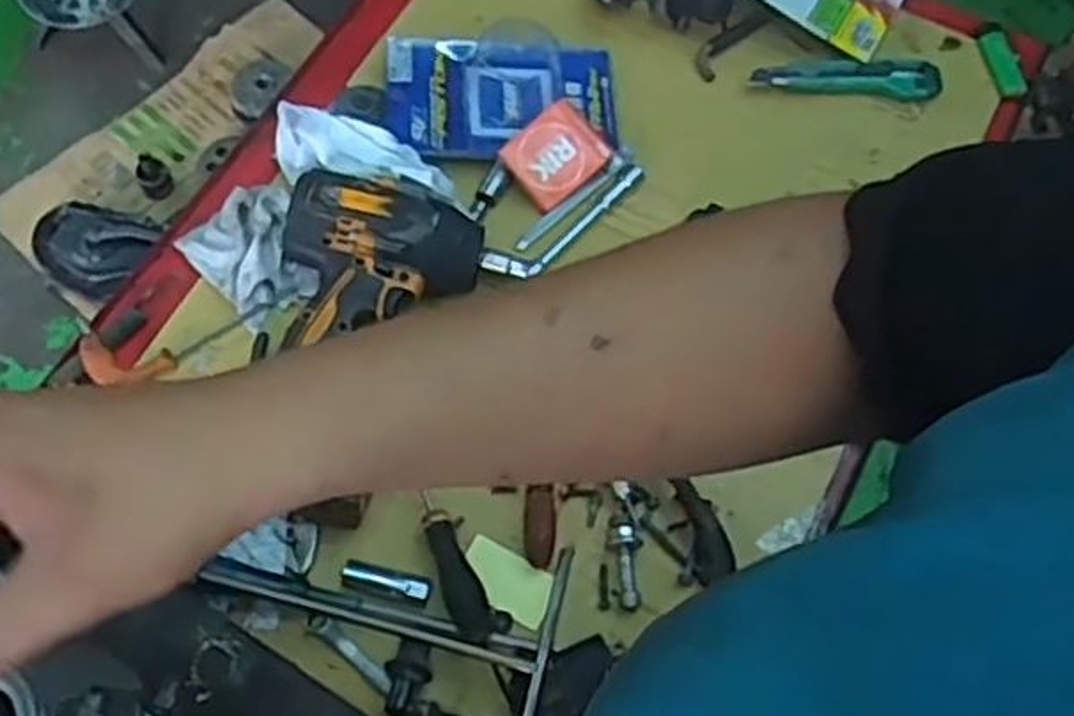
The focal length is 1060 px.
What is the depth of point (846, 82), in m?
0.949
